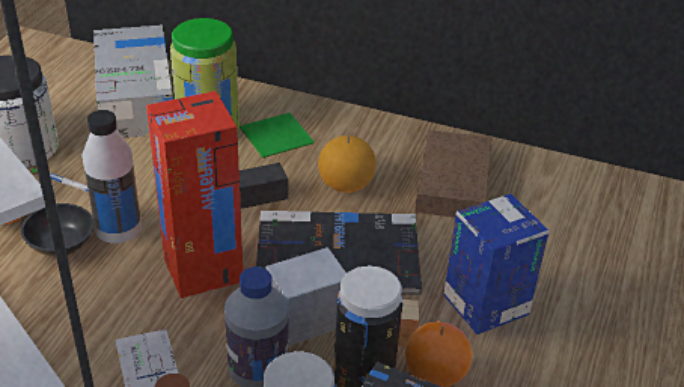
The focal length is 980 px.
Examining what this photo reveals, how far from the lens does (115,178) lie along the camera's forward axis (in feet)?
3.49

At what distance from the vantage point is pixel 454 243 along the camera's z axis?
1.02 meters

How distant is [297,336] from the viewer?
1.01 m

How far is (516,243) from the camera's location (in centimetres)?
96.6

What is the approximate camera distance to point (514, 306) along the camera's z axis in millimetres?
1034

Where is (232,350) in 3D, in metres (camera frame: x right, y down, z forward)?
(-0.105, 0.151, 0.939)

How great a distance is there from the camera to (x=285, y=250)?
110.8cm

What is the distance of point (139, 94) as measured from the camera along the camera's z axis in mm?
1248

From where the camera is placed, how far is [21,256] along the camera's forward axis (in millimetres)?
1098

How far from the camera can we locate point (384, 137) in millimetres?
1299
